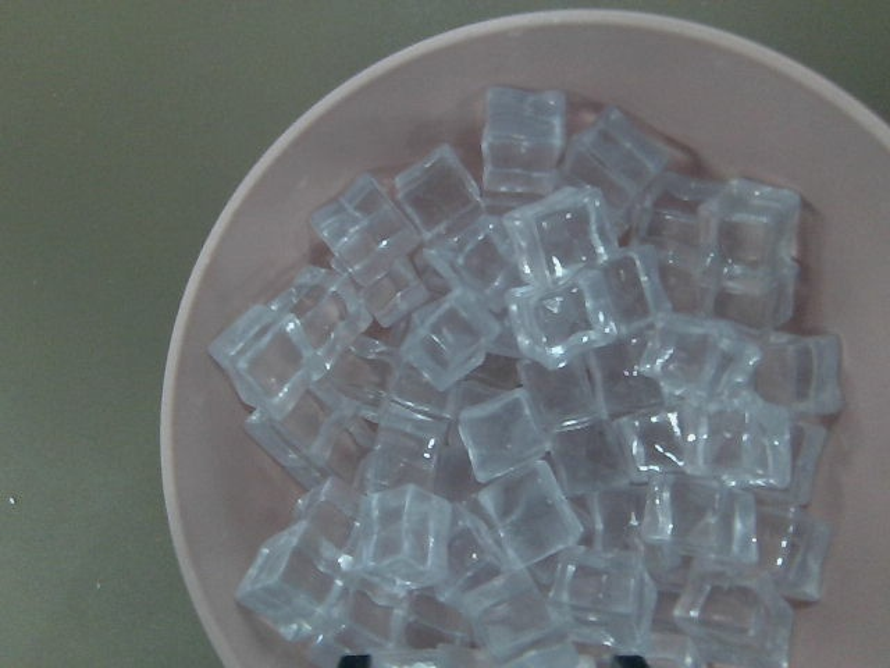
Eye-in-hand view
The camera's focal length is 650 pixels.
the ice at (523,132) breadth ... 0.9 inches
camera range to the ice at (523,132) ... 7.2 inches
